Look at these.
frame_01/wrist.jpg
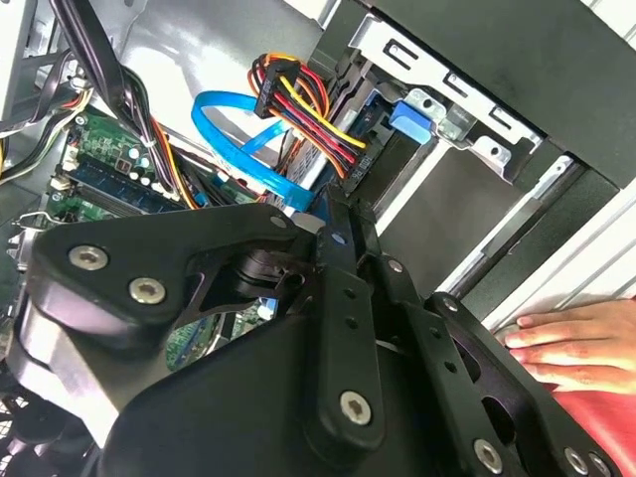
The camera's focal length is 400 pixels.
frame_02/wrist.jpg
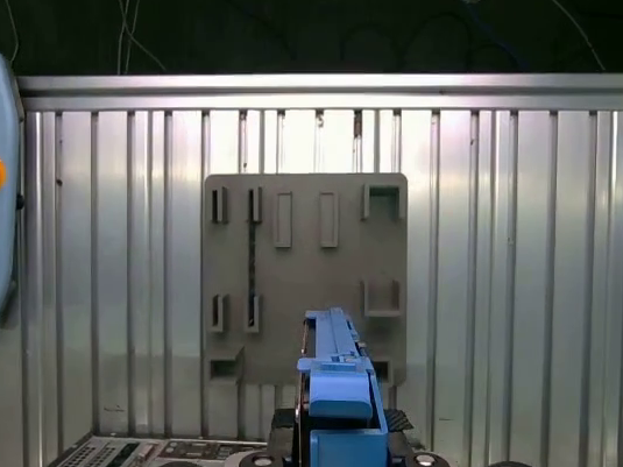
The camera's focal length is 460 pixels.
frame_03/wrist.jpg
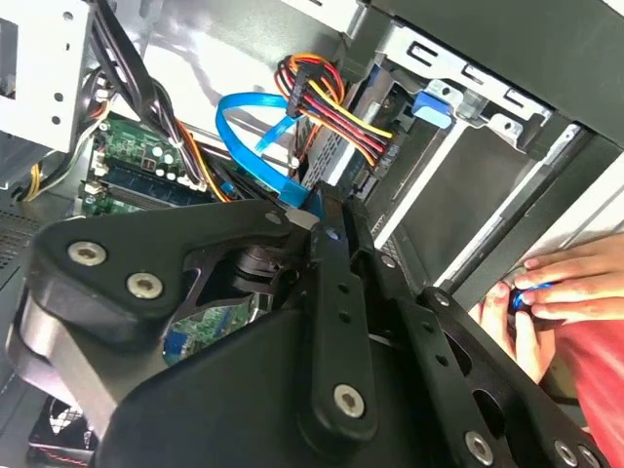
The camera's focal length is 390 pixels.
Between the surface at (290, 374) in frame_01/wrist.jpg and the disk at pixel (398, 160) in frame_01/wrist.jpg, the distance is 120 mm.
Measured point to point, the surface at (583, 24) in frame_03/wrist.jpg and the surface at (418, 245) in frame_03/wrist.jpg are 172 mm apart.
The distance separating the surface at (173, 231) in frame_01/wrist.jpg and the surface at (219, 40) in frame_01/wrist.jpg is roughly 245 mm.
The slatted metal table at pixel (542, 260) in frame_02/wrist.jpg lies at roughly 473 mm from the camera.
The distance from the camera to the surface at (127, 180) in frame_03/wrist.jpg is 313 mm.
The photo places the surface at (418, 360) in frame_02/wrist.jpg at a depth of 475 mm.
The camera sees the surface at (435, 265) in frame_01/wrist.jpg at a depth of 233 mm.
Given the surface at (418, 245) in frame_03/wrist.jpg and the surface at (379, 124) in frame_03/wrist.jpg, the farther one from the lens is the surface at (418, 245) in frame_03/wrist.jpg.
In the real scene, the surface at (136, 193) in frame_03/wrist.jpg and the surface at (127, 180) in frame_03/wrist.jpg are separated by 13 mm, point to point.
